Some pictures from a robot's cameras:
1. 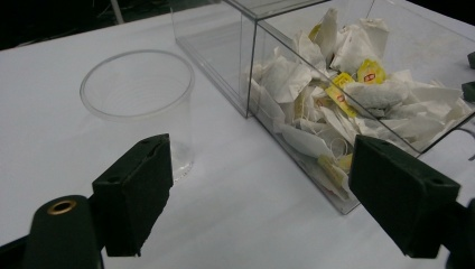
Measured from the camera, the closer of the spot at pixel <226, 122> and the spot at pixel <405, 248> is the spot at pixel <405, 248>.
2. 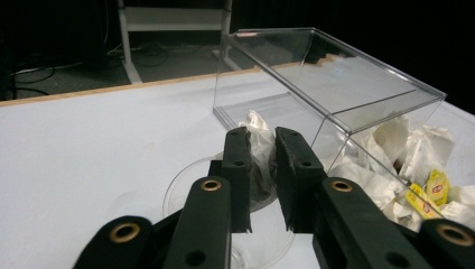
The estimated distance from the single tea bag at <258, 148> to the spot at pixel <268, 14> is 223 cm.
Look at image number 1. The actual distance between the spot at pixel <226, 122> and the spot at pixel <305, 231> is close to 13 cm.
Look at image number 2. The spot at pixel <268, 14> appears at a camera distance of 206 cm.
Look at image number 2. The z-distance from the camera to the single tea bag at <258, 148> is 10 cm.
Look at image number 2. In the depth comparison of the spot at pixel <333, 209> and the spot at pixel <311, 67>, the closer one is the spot at pixel <333, 209>.
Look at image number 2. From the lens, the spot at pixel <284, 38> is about 32 cm away.
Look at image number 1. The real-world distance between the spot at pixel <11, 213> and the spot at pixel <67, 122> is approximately 10 cm.
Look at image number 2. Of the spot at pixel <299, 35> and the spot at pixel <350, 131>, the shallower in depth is the spot at pixel <350, 131>.
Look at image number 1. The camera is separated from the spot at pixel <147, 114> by 14 cm.
